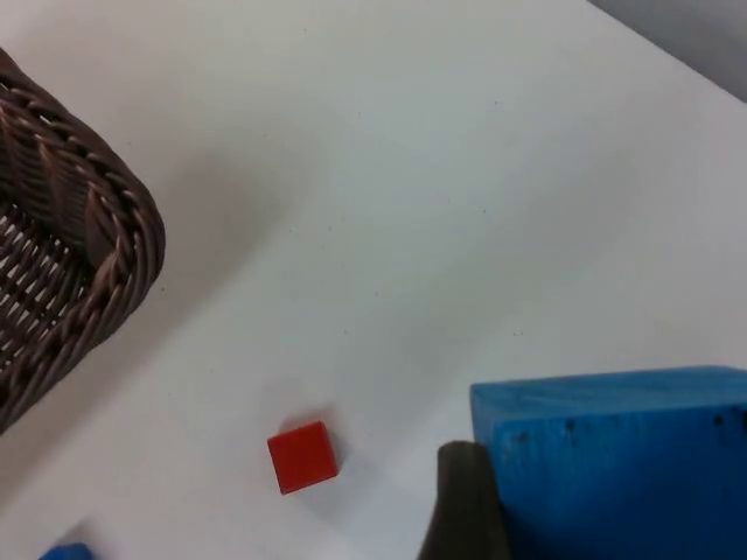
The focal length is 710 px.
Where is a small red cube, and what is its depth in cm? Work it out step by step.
Pixel: (301, 454)
Endpoints: (274, 466), (331, 447)
Size in the image = √((331 − 274)² + (466 − 447)²) = 60 px
Physical size ≈ 3.0 cm
Distance = focal length × physical size / size in the image = 710 × 3.0 / 60 = 35.5 cm
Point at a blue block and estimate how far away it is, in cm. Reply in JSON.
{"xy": [619, 466], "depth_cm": 9.8}
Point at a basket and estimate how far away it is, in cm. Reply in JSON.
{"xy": [50, 268], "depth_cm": 40.7}
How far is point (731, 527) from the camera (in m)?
0.10
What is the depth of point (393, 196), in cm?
42.3
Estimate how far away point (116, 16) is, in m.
0.45
